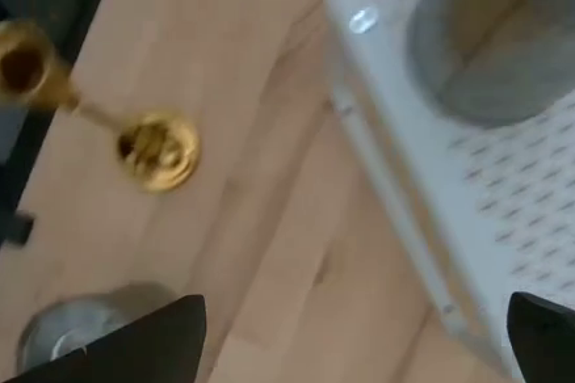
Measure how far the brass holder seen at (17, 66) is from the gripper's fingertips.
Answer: The gap is 188 millimeters.
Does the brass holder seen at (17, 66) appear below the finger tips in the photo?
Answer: No.
